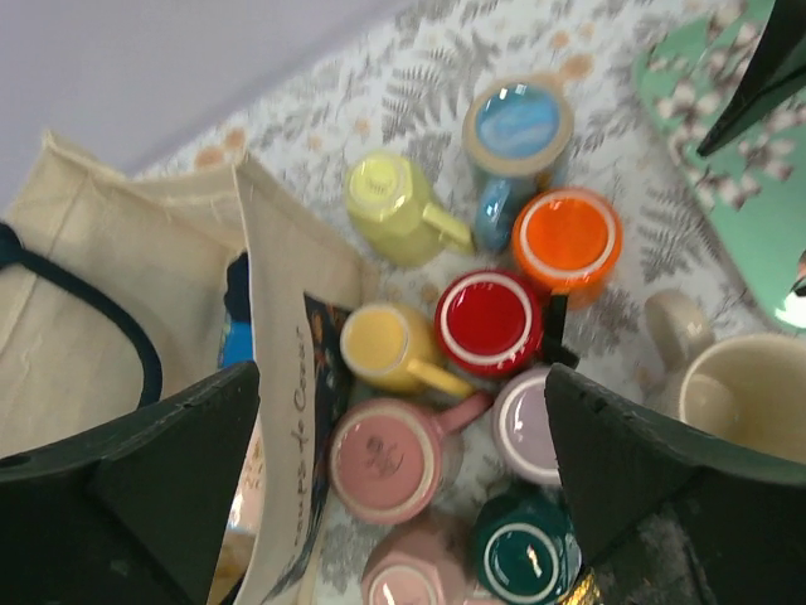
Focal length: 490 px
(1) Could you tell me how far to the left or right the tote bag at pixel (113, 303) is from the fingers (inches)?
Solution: Left by 8.0 inches.
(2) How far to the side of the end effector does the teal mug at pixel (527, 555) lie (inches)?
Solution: Right by 3.2 inches.
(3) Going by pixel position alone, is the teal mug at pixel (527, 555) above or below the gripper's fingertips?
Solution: Below.
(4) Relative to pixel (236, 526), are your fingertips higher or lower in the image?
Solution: Higher.
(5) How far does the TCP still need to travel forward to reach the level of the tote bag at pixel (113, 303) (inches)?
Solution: 5.5 inches.
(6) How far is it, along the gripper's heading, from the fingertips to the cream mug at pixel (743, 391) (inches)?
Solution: 4.4 inches.
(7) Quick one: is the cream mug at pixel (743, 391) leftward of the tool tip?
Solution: No.
